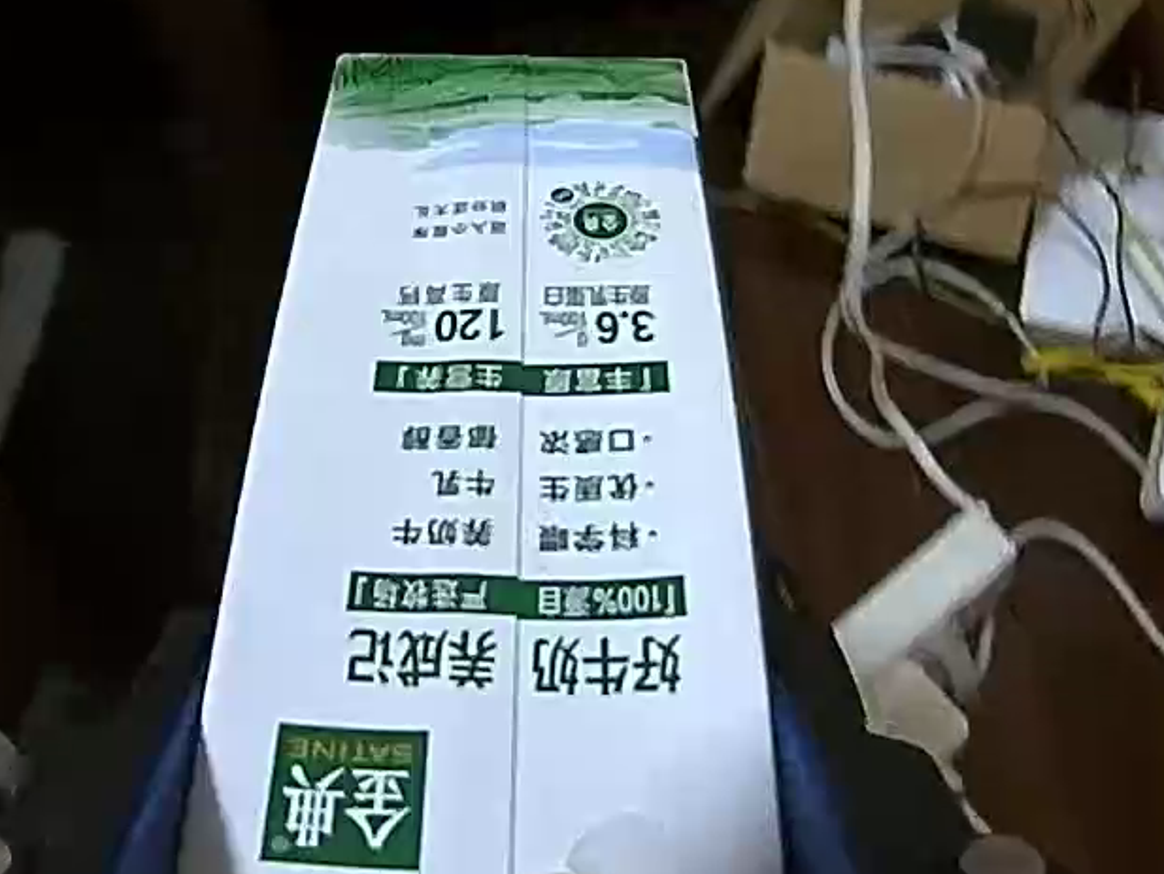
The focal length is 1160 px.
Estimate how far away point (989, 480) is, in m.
0.616
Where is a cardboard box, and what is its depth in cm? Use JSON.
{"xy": [489, 784], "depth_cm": 9.4}
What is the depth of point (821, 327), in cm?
71.4
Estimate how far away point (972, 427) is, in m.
0.642
